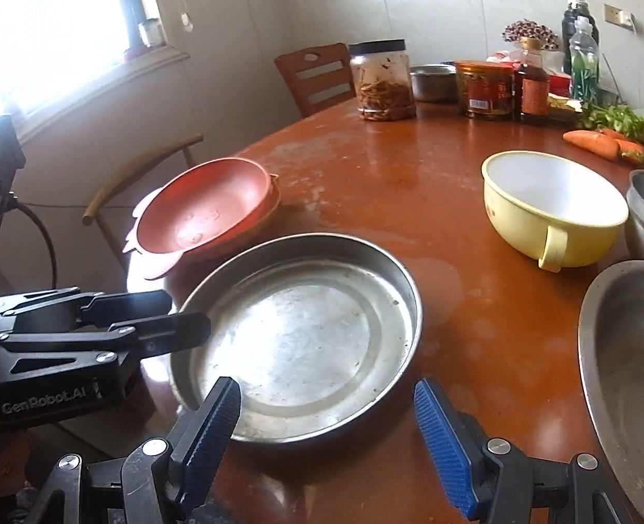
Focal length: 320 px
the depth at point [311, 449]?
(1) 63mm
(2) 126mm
(2) 126mm
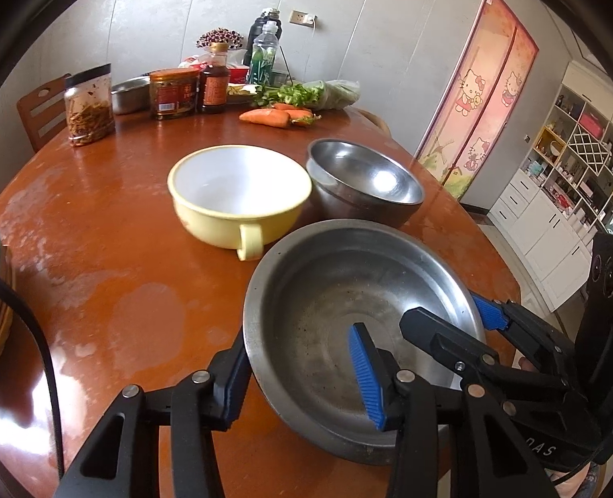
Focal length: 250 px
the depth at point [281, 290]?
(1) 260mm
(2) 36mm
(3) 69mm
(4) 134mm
(4) 134mm
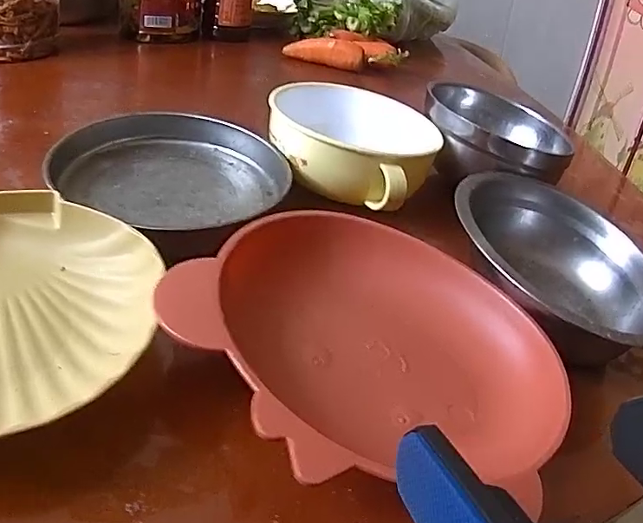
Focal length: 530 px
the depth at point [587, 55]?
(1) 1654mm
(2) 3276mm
(1) 1654mm
